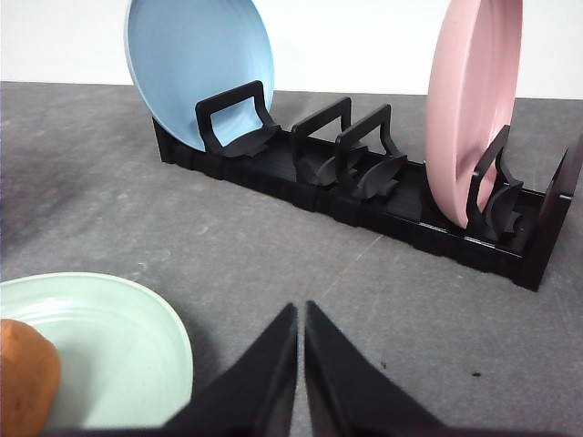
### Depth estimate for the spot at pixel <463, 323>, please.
27.4 centimetres.

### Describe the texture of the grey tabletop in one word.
Speckled

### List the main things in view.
Black rack, blue plate, pink plate, pale green plate, brownish-orange object, grey tabletop

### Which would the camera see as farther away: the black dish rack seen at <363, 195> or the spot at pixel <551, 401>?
The black dish rack seen at <363, 195>.

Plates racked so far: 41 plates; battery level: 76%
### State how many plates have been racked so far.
So far, 41 plates have been racked.

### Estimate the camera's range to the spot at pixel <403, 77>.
67.9 centimetres.

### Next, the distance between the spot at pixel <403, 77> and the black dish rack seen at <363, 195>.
38.7 centimetres.

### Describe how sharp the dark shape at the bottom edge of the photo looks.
Blurry and out of focus

